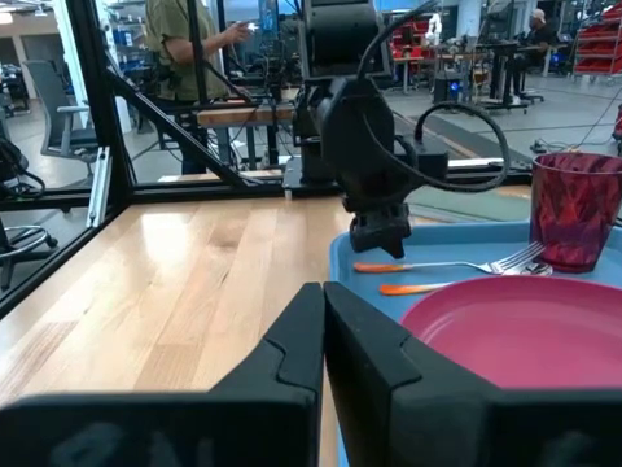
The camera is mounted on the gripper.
Prompt: What's the biggest dimension of the cup, in centimetres?
Response: 13.2 cm

Prompt: Please compare the cup and the plate and say which is nearer to the camera.
Response: the plate

